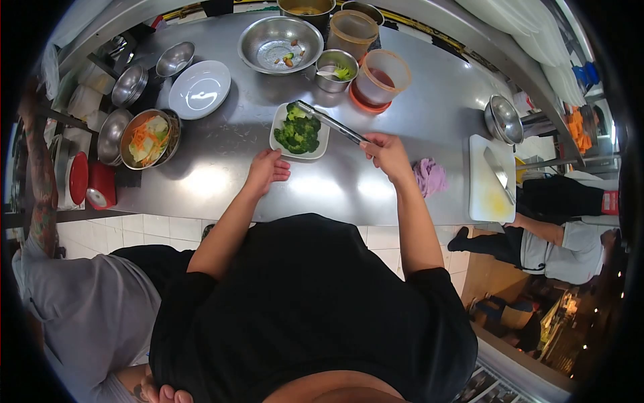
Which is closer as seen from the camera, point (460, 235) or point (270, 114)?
point (270, 114)

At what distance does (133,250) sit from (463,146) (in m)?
1.761

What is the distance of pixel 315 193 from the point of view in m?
0.577

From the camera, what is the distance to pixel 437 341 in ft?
0.511

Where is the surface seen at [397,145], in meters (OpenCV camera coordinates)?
(0.150, -0.109, 0.373)

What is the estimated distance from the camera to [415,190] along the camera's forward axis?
369 mm

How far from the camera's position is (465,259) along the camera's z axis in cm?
175.4

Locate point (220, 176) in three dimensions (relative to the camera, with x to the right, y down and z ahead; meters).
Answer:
(-0.275, -0.067, 0.519)

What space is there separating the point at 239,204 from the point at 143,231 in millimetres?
1717

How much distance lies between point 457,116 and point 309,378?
3.056 ft

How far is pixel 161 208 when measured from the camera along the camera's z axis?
49.4 cm

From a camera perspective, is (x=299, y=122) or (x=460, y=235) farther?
(x=460, y=235)

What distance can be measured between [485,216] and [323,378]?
0.886 meters

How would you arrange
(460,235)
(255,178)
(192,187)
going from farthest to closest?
1. (460,235)
2. (192,187)
3. (255,178)

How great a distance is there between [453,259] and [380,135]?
76.85 inches

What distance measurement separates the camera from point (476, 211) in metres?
0.651

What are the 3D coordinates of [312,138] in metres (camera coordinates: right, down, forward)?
(-0.022, -0.162, 0.521)

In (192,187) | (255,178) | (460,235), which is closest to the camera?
(255,178)

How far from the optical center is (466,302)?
204.8 centimetres

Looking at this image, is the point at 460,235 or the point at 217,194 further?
the point at 460,235

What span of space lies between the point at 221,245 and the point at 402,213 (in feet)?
1.209

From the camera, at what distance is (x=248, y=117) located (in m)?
0.534

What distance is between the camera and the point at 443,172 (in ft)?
1.897
